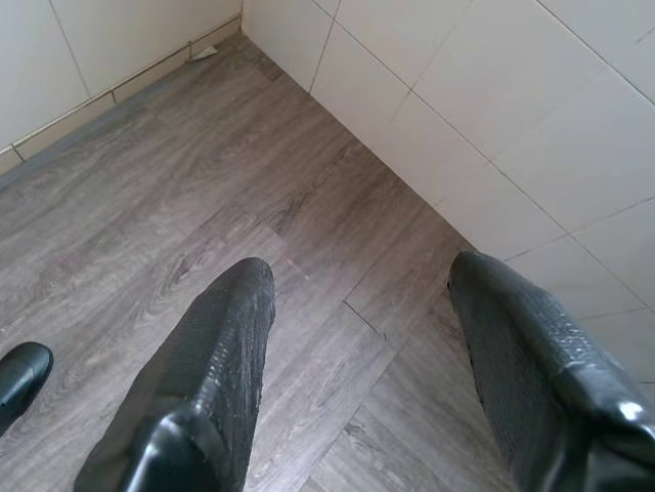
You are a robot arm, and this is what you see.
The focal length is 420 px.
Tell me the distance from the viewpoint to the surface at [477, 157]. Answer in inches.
That's 30 inches.

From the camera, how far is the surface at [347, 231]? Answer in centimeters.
87 centimeters from the camera.

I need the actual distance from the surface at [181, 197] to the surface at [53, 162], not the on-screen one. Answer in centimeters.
They're about 23 centimeters apart.

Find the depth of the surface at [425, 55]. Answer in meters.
0.69 meters from the camera.

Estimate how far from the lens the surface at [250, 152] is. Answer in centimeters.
Maybe 86 centimeters.

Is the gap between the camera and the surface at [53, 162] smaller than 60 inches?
yes

